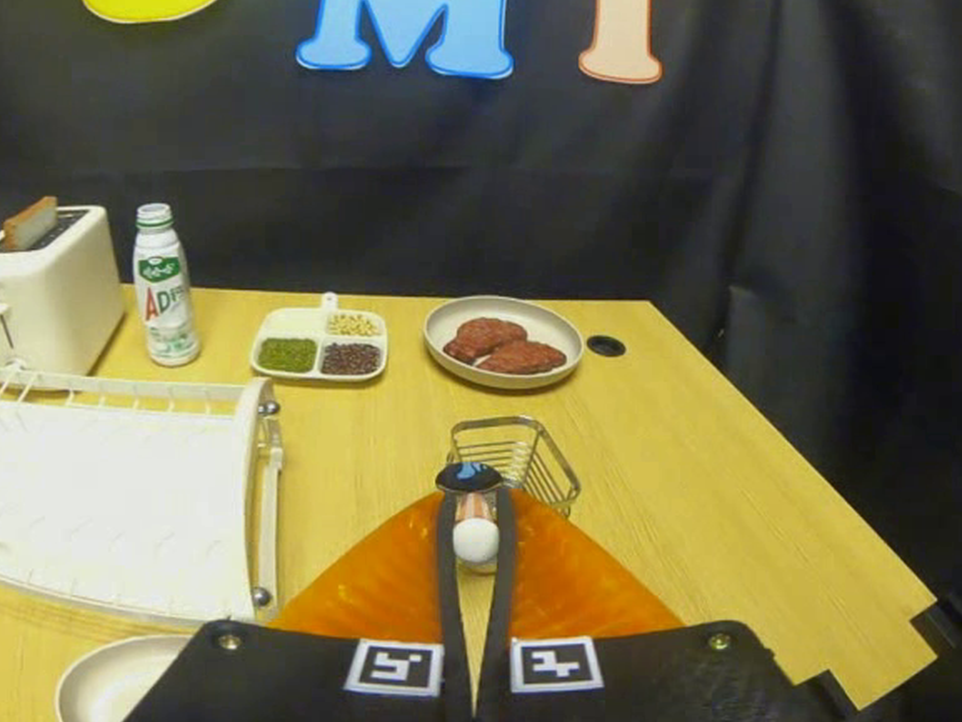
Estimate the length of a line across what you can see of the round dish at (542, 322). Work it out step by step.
Physical size ≈ 19.4 cm
Opposite edges: (424, 327), (579, 359)
Size in pixels = √((579 − 424)² + (359 − 327)²) = 158 px
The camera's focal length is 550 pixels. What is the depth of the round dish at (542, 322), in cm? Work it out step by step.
Distance = focal length × physical size / size in pixels = 550 × 19.4 / 158 = 67.5 cm
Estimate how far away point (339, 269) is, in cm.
86.1
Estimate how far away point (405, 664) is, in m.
0.062
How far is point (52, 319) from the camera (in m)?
0.406
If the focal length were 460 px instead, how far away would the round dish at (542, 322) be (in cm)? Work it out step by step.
Distance = focal length × physical size / size in pixels = 460 × 19.4 / 158 = 56.5 cm
